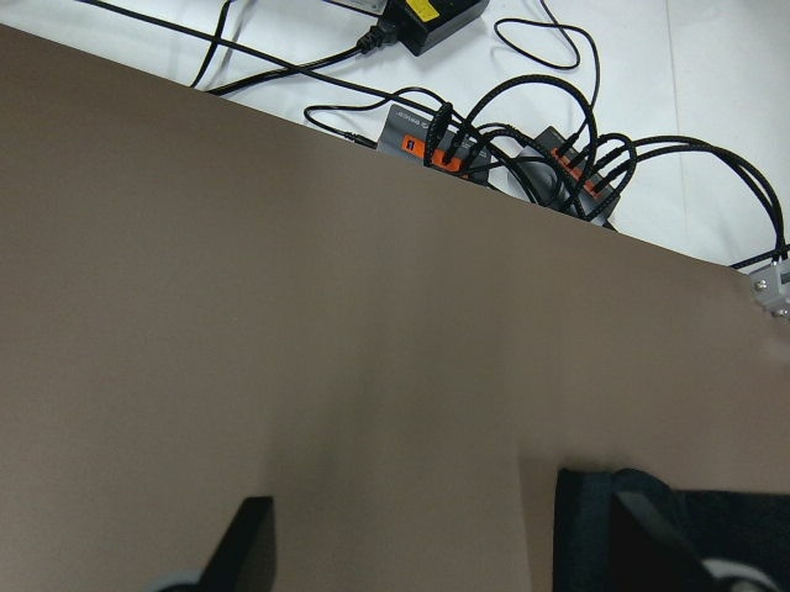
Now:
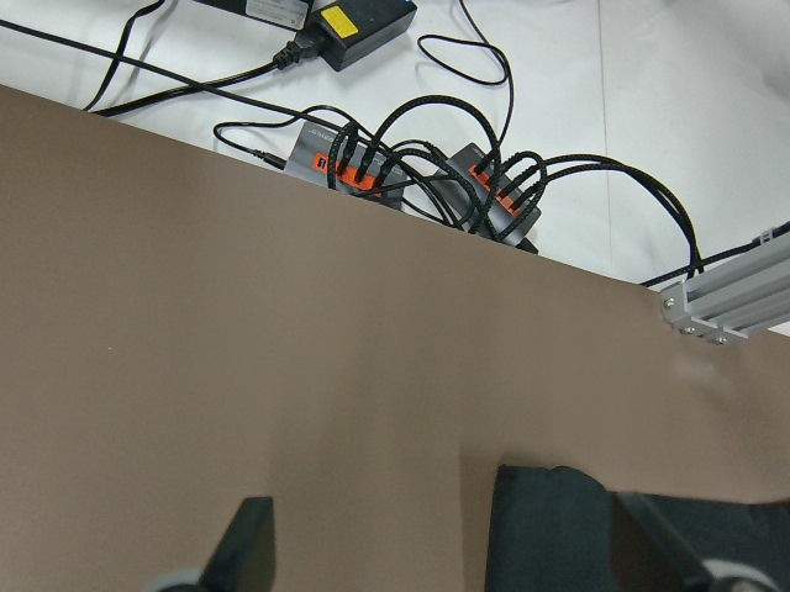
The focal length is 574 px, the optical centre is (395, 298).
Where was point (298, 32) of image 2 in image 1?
[379, 17]
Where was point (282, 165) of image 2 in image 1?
[373, 147]
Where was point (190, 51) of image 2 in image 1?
[278, 35]
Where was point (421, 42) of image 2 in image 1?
[497, 26]
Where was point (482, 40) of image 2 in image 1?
[556, 22]
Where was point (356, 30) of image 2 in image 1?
[437, 14]
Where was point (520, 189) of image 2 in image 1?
[601, 172]
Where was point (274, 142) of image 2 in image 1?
[362, 125]
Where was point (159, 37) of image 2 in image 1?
[248, 22]
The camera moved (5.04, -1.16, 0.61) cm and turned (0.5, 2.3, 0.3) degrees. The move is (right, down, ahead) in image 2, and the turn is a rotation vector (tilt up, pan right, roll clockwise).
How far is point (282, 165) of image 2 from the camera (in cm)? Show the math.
Match in image 1: (373, 147)
Lens distortion: small
Corrected for the turn = (373, 147) rotated by (-0.5, -2.3, -0.3) degrees = (349, 152)
Parallax in x = 349 − 282 = 67 px
Pixels from centre = 349 − 395 = -46 px
Depth = (focal length × move right − pixels from centre × move ahead) / parallax = (574 × 5.04 − (-46) × 0.61) / 67 = (2892.96 − (-28.06)) / 67 = 2921.02 / 67 = 43.6 cm
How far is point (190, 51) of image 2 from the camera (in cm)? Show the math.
Match in image 1: (278, 35)
Lens distortion: small
Corrected for the turn = (278, 35) rotated by (-0.5, -2.3, -0.3) degrees = (253, 39)
Parallax in x = 253 − 190 = 63 px
Pixels from centre = 253 − 395 = -142 px
Depth = (focal length × move right − pixels from centre × move ahead) / parallax = (574 × 5.04 − (-142) × 0.61) / 63 = (2892.96 − (-86.62)) / 63 = 2979.58 / 63 = 47.3 cm
